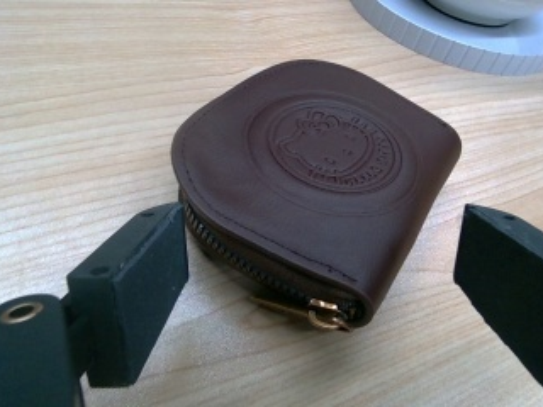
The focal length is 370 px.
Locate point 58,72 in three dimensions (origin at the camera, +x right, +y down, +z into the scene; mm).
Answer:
(-101, -63, 178)

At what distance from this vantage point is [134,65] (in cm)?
19.0

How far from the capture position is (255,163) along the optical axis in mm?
122

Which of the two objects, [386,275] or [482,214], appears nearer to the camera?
[482,214]

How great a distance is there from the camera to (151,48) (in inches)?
7.89

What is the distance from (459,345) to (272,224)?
79mm

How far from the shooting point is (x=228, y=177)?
0.383 ft

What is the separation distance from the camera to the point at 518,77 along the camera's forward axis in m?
0.240

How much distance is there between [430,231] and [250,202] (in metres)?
0.084

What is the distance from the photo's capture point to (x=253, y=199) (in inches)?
4.46

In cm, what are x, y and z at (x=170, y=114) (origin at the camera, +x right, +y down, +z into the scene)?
(-4.6, -4.1, 17.2)

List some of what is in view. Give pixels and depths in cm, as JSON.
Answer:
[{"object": "brown leather coin pouch", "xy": [318, 178], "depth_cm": 12.1}]

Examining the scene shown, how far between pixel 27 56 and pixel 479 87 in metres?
0.252

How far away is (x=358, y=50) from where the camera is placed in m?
0.230

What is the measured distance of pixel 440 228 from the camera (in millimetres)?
154

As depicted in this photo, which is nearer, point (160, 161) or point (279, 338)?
point (279, 338)
